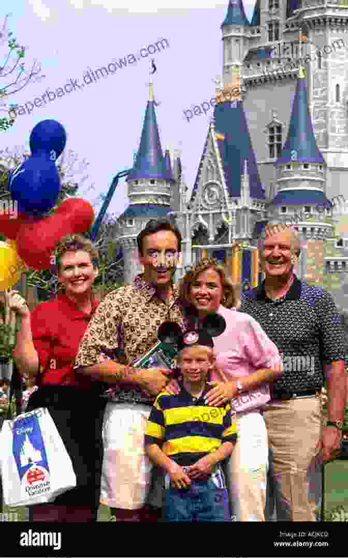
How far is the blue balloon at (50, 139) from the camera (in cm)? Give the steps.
Edge pixels: (53, 119), (54, 158)
Actual size ≈ 19.7 cm
Apparent size = √((54 − 53)² + (158 − 119)²) = 39 px
Focal length ≈ 1240 px
Depth = focal length × actual size ÷ apparent size = 1240 × 19.7 ÷ 39 = 626.4 cm
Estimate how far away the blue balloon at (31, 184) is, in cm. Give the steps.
Edge pixels: (34, 153), (34, 216)
Actual size ≈ 29.9 cm
Apparent size = 216 − 153 = 63 px
Depth = focal length × actual size ÷ apparent size = 1240 × 29.9 ÷ 63 = 588.5 cm
